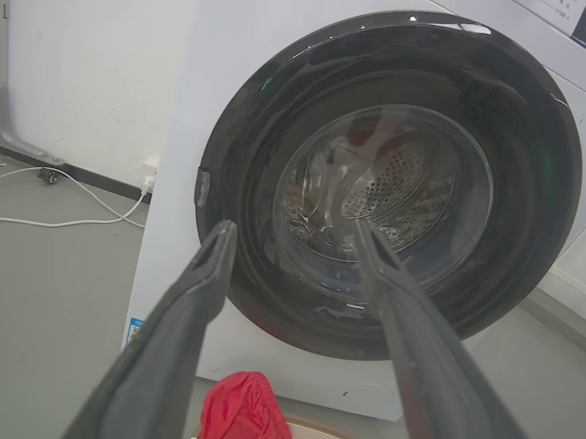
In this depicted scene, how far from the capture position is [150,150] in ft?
3.328

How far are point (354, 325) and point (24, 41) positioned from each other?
3.884ft

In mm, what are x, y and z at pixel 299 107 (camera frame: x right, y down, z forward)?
(8, -131, 341)

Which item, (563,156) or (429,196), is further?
(429,196)

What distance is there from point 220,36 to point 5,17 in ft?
3.130

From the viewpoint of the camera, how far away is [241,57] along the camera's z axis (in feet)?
1.094

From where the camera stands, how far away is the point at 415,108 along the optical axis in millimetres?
351

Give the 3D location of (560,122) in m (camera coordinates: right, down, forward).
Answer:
(0.304, -0.110, 0.316)

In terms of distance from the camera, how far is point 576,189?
13.47 inches

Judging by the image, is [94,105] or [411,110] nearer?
[411,110]

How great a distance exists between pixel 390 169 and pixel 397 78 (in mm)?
139

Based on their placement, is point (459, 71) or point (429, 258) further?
point (429, 258)

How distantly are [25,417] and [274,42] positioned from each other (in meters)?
0.684

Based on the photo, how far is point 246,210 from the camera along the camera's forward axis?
40.7 centimetres

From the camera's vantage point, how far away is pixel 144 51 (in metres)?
0.852

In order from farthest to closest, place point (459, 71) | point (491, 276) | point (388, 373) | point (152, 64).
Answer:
point (152, 64) → point (388, 373) → point (491, 276) → point (459, 71)

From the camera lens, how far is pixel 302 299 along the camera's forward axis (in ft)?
1.603

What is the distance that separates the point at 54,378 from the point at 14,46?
942 mm

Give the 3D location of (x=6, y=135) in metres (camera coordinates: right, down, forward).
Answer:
(-0.941, -0.275, 0.954)

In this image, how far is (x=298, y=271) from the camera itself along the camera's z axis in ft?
1.604

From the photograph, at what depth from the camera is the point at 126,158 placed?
1.028m

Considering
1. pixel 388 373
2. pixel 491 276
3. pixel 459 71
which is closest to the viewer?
pixel 459 71

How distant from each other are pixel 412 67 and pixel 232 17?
0.207m
